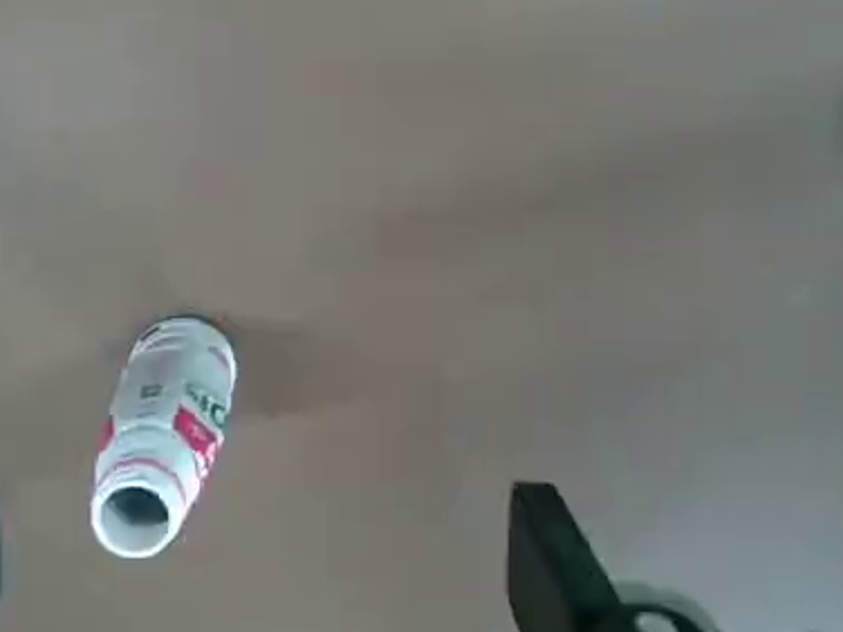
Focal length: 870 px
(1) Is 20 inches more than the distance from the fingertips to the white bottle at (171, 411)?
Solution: yes
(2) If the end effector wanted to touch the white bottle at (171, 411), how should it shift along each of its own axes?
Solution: 2.4 inches left, 3.1 inches down, 10.0 inches forward
